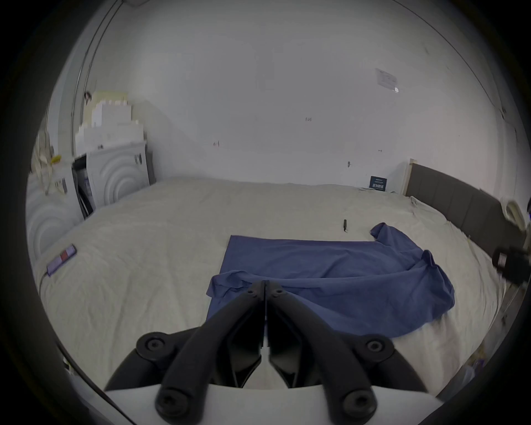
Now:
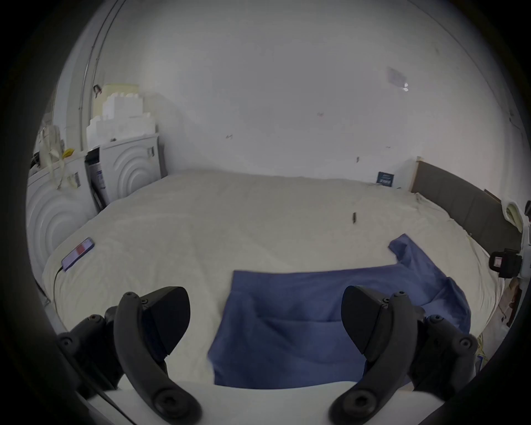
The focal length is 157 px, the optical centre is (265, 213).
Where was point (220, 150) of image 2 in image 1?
[208, 158]
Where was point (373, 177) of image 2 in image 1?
[365, 182]
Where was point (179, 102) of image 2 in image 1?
[167, 108]
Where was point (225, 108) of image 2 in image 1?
[212, 114]
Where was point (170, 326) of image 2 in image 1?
on the gripper
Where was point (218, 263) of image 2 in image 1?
[190, 275]
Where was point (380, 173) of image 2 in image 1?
[372, 178]
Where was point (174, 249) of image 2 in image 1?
[149, 259]
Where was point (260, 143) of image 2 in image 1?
[248, 149]
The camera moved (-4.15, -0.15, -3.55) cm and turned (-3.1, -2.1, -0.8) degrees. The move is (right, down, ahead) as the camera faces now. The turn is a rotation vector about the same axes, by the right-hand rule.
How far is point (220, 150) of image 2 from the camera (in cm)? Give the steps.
Same point in image 1: (208, 158)
Lens distortion: too large to triangulate
Depth by eye ≈ 110.9 cm
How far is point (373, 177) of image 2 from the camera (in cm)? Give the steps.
Same point in image 1: (365, 182)
Lens distortion: too large to triangulate
Depth by eye ≈ 106.5 cm
